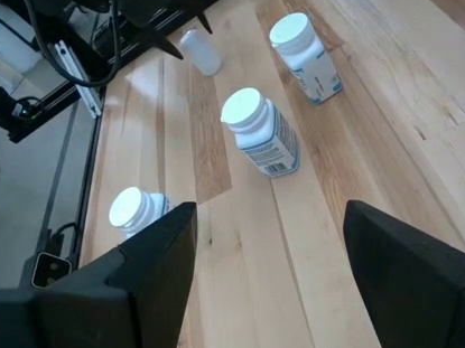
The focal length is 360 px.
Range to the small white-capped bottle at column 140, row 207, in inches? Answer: ~12.8 in
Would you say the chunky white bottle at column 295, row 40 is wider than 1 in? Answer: yes
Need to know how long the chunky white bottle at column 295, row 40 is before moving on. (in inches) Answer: ~3.7 in
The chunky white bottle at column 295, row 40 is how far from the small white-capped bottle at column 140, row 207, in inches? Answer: ~8.1 in
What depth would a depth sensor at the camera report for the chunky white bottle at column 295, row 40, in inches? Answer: ~13.1 in
